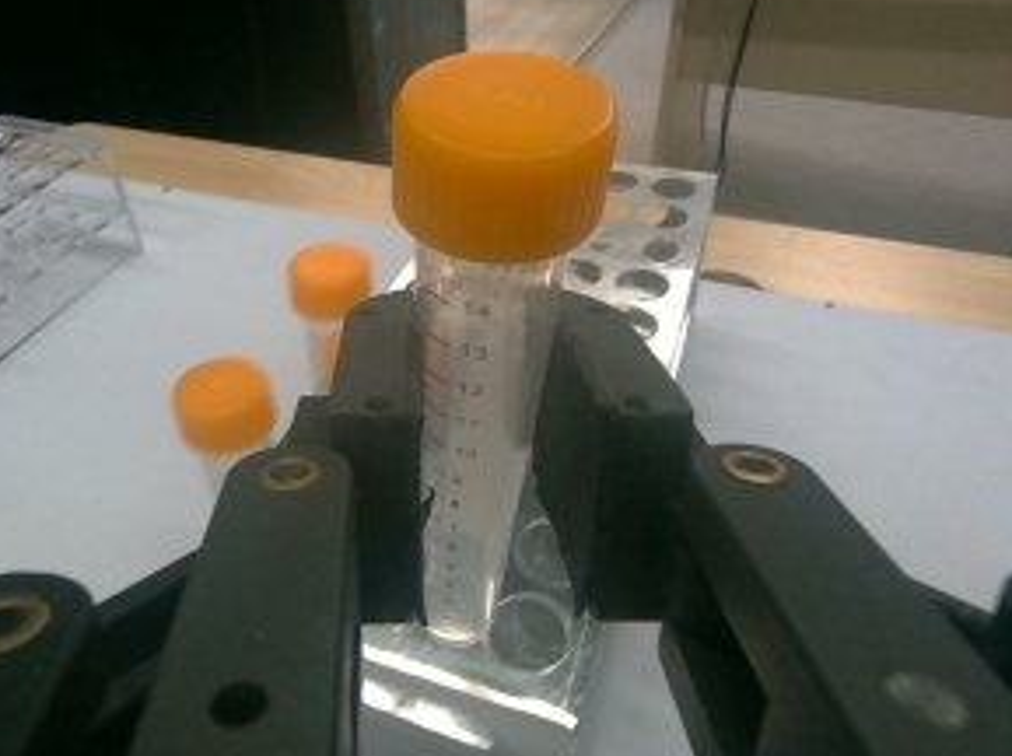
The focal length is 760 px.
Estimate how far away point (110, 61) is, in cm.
121.0
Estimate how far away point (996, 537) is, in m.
0.27
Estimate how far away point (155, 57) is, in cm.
131.0
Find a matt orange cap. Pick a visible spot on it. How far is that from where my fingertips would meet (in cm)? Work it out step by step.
Where the fingertips would meet: pixel (483, 408), depth ≈ 11.2 cm
Matt orange cap: pixel (502, 113), depth ≈ 5.8 cm
Forward = object depth - fingertip depth = 5.8 - 11.2 = -5.4 cm
Right of the fingertips ≈ -0.3 cm
Down from the fingertips ≈ -2.6 cm
Straight-line distance = √(forward² + right² + down²) = √((-5.4)² + (-0.3)² + (-2.6)²) = 6.0 cm
